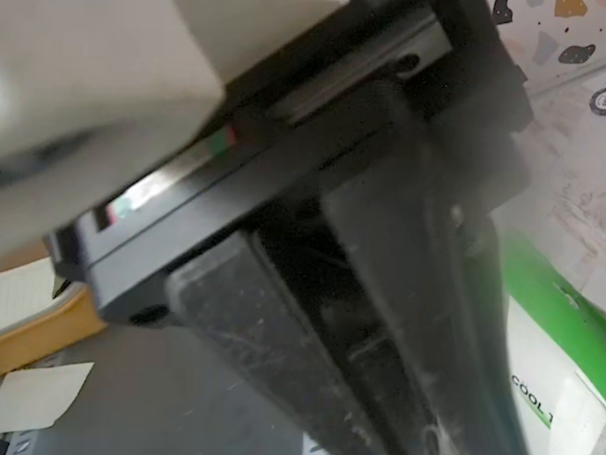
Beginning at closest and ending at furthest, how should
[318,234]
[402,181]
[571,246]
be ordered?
[402,181]
[318,234]
[571,246]

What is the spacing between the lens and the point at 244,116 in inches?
4.71

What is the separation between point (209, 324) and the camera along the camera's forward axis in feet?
0.379

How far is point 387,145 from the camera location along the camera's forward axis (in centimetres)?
10.4

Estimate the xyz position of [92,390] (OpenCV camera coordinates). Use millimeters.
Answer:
(-219, 169, 777)

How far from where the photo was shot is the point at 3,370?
0.868m

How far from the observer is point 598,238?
19.99 inches

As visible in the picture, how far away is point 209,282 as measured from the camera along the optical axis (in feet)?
0.378

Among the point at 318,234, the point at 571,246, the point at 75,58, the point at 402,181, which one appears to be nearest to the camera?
the point at 75,58

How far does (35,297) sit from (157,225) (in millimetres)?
727

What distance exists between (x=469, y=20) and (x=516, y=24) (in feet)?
2.156

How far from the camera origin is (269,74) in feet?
0.391

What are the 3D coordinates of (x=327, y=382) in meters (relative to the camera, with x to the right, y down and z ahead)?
(0.005, 0.025, 0.109)

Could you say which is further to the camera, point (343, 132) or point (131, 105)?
point (343, 132)

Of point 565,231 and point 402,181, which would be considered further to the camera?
point 565,231

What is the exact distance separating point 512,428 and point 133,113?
86 mm

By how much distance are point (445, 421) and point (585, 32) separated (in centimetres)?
72.1

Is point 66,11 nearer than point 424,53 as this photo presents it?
Yes

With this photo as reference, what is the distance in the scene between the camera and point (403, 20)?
113 millimetres

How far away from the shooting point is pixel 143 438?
27.09 inches

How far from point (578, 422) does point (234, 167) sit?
0.179 meters

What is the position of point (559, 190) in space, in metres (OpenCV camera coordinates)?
(0.261, -0.036, 0.567)
